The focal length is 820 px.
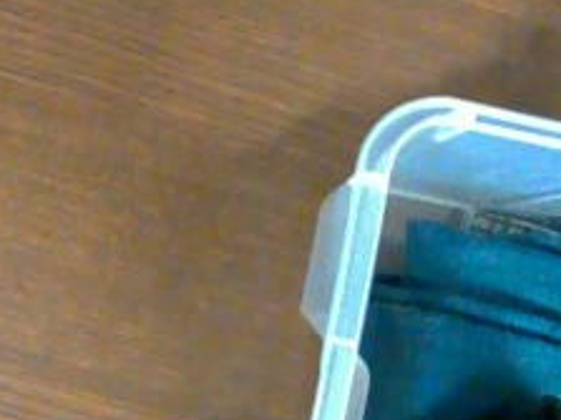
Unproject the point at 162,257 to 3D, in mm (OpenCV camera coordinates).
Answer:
(-60, 24, 407)

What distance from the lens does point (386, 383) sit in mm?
342

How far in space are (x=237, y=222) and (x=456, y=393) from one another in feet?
0.448

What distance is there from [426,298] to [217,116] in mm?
138

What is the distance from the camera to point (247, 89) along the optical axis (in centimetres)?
41.9

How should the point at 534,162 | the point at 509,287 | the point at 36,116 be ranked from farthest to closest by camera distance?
the point at 36,116
the point at 509,287
the point at 534,162

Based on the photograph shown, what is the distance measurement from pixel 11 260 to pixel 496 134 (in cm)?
23.3

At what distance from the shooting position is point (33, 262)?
0.395 m

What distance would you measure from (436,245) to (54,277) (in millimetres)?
182

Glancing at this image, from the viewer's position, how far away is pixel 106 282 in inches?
15.80

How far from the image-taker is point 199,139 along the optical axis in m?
0.413

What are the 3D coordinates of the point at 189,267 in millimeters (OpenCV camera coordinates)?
(-46, 29, 409)

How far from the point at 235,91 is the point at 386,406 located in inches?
6.79

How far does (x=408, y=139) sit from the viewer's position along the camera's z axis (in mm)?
300

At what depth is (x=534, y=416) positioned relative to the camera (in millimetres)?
330

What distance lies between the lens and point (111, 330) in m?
0.401

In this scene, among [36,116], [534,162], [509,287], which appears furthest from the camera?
[36,116]

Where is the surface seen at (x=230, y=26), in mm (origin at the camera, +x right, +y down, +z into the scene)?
(-27, -93, 419)

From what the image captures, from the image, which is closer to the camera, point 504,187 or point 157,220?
point 504,187

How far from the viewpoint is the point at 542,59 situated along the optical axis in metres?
0.447

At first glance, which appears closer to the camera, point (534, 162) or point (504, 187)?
point (534, 162)

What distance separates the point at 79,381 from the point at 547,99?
0.912 ft
